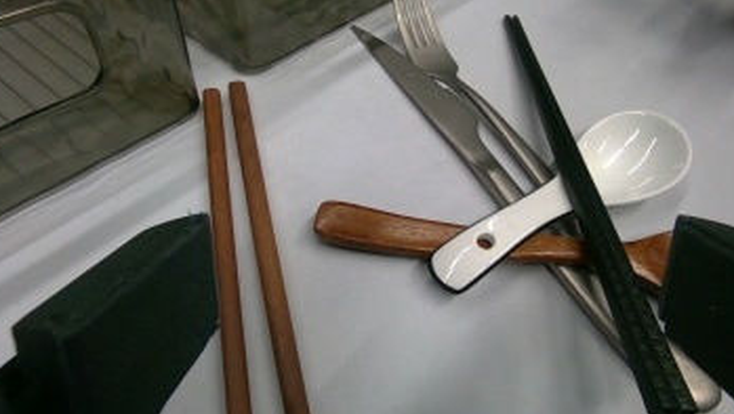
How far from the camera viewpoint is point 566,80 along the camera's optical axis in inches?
9.67

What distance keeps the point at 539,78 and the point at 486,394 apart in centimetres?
15.9

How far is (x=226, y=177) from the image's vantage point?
0.177 m

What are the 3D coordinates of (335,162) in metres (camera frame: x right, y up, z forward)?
(-0.013, 0.018, 0.192)

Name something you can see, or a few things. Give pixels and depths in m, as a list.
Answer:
- white ceramic soup spoon [634,160]: 0.192 m
- brown wooden spoon [394,234]: 0.164 m
- steel table knife [425,106]: 0.214 m
- steel fork [430,43]: 0.248 m

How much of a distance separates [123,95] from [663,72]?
286 millimetres

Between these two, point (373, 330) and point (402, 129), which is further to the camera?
point (402, 129)

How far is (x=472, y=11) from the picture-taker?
282 mm

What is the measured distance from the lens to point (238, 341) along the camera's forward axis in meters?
0.138

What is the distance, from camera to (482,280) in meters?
0.163

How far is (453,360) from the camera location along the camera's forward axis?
0.473 ft

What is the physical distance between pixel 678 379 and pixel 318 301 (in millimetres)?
106

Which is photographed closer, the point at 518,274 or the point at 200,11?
the point at 518,274

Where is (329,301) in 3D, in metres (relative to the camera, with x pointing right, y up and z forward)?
(-0.012, -0.031, 0.154)

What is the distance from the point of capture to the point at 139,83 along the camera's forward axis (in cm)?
17.1

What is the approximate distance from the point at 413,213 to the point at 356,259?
1.22 inches

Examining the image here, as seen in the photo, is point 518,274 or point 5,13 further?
point 518,274

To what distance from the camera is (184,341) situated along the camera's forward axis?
7.7cm
